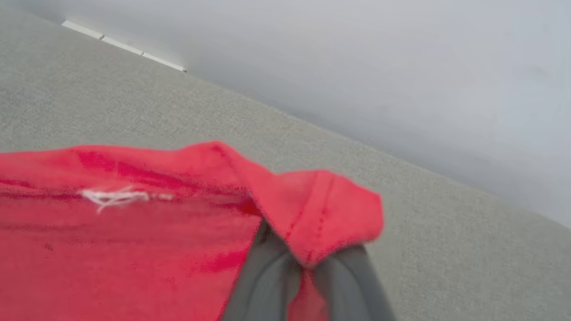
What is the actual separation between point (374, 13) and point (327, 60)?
0.105 metres

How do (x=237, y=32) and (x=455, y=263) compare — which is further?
(x=237, y=32)

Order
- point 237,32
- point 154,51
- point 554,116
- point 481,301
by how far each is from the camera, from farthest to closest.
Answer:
point 154,51, point 237,32, point 554,116, point 481,301

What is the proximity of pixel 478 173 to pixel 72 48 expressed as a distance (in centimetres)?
59.4

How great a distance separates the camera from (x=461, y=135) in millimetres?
554

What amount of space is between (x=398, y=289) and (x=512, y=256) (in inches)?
5.23

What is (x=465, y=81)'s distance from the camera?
486 millimetres

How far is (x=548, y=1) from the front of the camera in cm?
37.5

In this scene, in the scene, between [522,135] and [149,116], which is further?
[522,135]

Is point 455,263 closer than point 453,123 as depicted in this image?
Yes

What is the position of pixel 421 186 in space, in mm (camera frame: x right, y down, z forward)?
(144, 28, 394)

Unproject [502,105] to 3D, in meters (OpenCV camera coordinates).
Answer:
(0.289, -0.073, 0.490)

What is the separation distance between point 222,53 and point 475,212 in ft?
1.467

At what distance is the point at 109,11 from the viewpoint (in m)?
0.663

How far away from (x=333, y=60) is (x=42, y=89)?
35.9 cm

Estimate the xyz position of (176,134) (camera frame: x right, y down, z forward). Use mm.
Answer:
(-107, -26, 377)

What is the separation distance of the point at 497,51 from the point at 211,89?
1.111 feet

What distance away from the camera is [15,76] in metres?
0.397

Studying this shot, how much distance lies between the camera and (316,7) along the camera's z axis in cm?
49.1

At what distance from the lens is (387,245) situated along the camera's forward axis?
1.133 feet

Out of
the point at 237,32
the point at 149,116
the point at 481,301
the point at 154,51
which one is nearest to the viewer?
the point at 481,301

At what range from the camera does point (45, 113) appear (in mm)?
374

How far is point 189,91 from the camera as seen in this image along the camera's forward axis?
423mm
